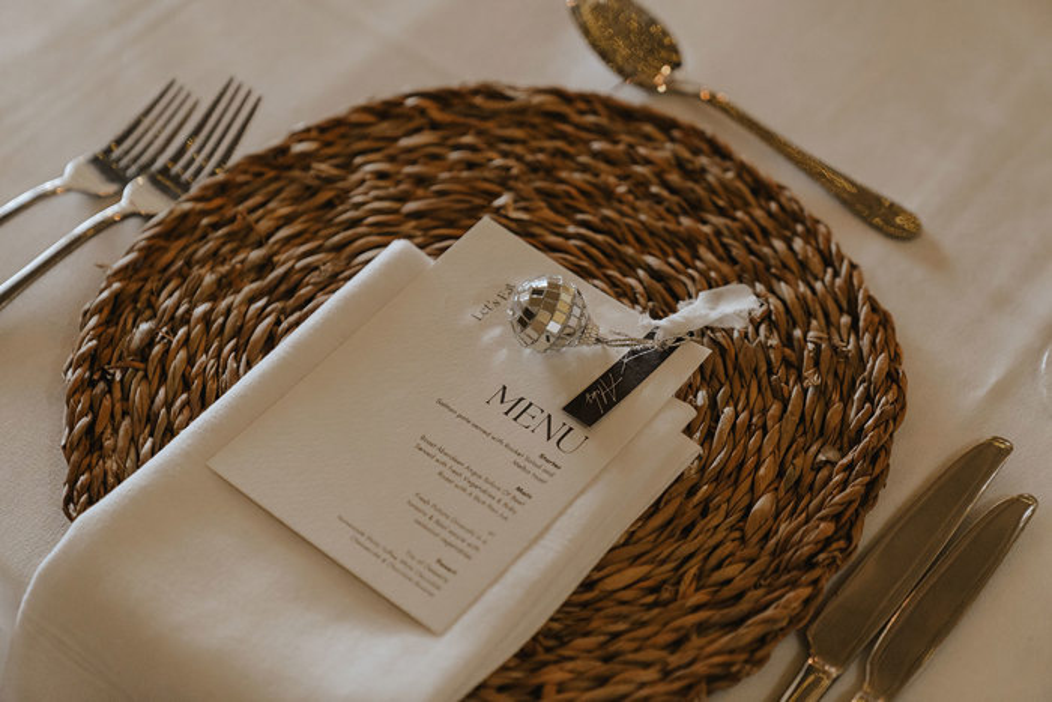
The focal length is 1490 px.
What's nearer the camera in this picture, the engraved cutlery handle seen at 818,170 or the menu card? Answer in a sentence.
Pretty sure it's the menu card.

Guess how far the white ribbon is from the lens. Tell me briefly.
Depth: 58.7 cm.

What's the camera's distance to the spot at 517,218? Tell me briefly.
Estimated at 64.1 cm.

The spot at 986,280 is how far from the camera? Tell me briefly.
Estimated at 67.0 cm.

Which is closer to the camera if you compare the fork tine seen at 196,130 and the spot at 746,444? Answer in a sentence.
Pretty sure it's the spot at 746,444.

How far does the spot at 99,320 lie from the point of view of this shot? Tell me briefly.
About 60.2 cm.

